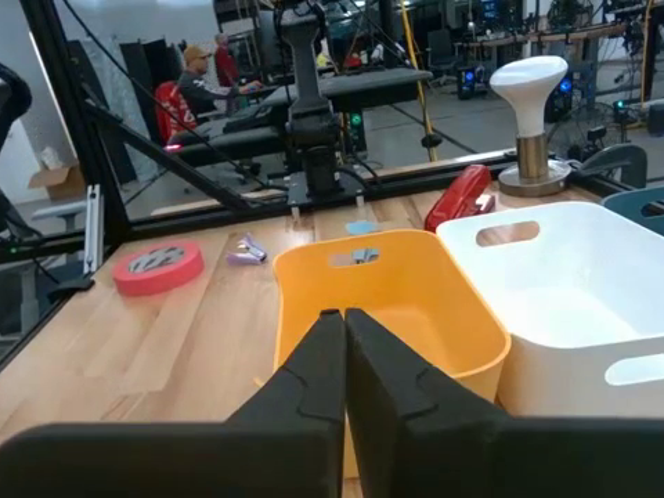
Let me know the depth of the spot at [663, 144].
I'd say 359.2 cm.
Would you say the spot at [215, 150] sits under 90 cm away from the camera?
no
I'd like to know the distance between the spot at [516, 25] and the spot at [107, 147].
Around 450.3 cm.
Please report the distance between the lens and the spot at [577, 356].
I'd say 23.0 cm.
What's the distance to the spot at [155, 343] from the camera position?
Maybe 43.5 cm.
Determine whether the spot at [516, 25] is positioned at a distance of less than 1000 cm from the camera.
yes
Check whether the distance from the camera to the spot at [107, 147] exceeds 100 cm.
no
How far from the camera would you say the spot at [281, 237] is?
Maybe 65.3 cm.
